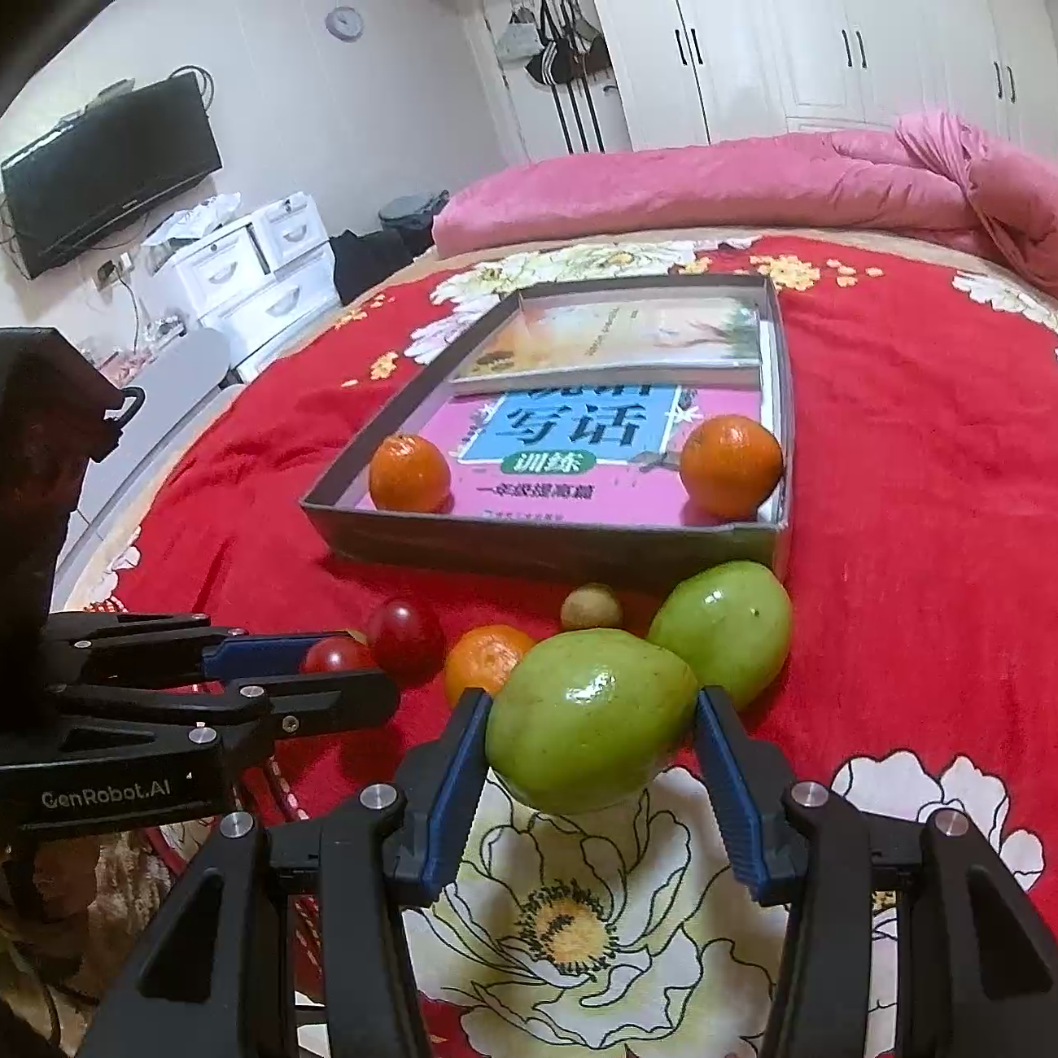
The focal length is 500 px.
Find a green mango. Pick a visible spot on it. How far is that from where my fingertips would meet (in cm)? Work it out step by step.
Where the fingertips would meet: at (600, 707), depth: about 12.9 cm
Green mango: at (594, 710), depth: about 9.7 cm
Ahead = object depth - fingertip depth = 9.7 - 12.9 = -3.2 cm
Right of the fingertips: about -0.1 cm
Down from the fingertips: about -0.8 cm
Distance = sqrt(ahead^2 + right^2 + down^2) = sqrt((-3.2)^2 + (-0.1)^2 + (-0.8)^2) = 3.3 cm
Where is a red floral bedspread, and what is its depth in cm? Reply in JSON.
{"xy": [1019, 582], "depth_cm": 14.6}
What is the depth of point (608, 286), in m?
0.379
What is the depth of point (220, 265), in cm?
90.5
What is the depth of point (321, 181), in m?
1.400
